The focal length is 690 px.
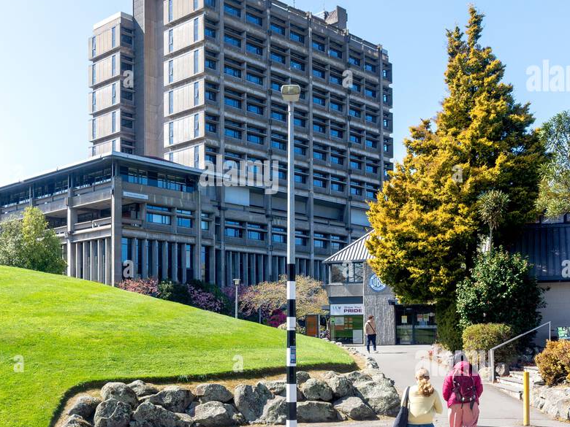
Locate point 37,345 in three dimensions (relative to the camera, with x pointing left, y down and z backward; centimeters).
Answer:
(674, 360, -1828)

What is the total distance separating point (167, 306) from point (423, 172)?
14.1 m

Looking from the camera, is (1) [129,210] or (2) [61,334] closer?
(2) [61,334]

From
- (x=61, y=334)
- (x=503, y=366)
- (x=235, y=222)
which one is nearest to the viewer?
(x=61, y=334)

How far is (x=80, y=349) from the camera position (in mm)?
18363

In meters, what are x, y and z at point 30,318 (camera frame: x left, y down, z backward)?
(7.85, 3.24, -20.66)

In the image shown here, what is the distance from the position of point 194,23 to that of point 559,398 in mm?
68650

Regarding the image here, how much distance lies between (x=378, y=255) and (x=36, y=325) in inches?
676

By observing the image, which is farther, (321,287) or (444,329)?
(321,287)

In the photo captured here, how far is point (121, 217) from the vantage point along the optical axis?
66.0m

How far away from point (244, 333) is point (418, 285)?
1074 cm

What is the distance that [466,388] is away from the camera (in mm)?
12719

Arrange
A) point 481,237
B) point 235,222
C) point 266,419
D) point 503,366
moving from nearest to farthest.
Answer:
point 266,419 < point 503,366 < point 481,237 < point 235,222

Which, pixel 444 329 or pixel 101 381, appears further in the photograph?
pixel 444 329

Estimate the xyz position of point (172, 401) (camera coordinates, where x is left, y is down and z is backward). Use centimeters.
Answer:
(260, 435, -1572)

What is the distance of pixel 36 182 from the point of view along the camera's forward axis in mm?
74464

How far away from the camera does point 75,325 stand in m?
20.5

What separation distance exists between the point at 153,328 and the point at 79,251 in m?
51.0

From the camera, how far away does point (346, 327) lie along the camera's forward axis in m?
45.3

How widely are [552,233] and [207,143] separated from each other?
49.5 metres

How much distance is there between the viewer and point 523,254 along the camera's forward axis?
32969mm

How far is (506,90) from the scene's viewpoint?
32047 millimetres

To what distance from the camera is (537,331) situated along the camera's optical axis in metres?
29.9
